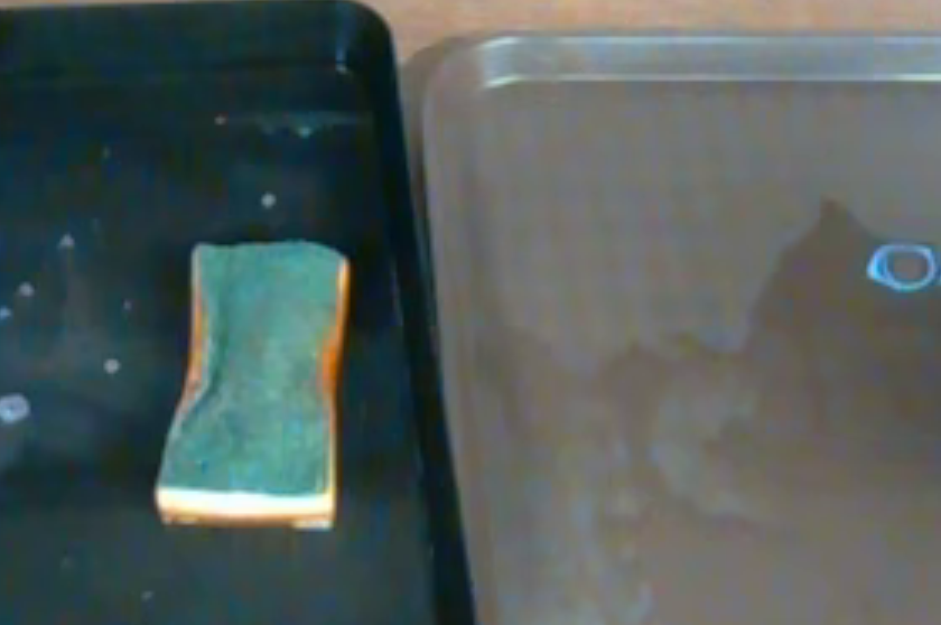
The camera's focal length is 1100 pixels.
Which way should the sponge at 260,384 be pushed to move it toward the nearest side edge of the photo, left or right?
left
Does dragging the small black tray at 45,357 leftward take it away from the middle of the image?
yes
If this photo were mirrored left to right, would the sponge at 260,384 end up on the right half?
yes
